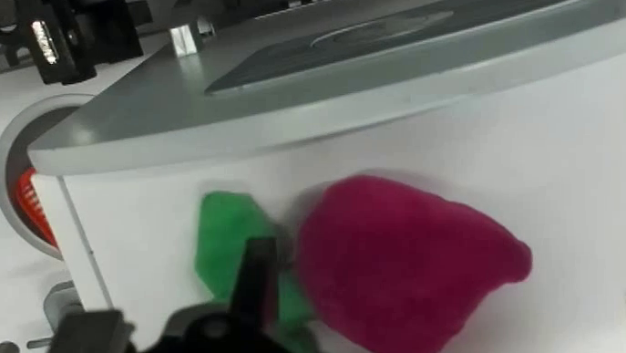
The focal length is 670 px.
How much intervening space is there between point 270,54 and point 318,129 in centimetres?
11.3

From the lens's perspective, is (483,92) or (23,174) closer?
(483,92)

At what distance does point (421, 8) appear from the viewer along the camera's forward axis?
29.3cm

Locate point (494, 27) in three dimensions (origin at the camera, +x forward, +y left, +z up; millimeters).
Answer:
(213, -58, 48)

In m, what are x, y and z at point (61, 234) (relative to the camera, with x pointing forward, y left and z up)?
(0.235, 0.087, -0.020)

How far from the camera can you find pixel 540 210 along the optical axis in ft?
0.770

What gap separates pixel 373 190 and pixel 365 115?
38 millimetres

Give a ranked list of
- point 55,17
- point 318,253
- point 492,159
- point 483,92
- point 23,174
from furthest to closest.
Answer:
point 23,174
point 55,17
point 492,159
point 318,253
point 483,92

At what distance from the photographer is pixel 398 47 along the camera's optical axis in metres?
0.218

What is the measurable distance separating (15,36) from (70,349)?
0.270 metres

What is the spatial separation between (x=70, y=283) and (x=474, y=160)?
526 millimetres

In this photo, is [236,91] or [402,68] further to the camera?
[236,91]

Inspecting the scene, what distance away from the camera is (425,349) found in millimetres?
205

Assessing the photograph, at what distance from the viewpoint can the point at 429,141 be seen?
0.226 meters

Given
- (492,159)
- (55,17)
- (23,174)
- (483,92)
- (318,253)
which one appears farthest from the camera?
(23,174)

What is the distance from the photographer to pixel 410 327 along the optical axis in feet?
0.651

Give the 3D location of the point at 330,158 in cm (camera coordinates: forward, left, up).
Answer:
(22.9, -0.6, 0.6)

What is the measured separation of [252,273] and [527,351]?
0.154 metres

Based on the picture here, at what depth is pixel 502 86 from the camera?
17.3 centimetres

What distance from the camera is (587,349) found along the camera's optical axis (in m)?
0.252

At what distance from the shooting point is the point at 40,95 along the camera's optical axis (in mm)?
610

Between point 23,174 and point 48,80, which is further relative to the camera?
point 23,174

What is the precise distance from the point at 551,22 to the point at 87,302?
18.3 cm
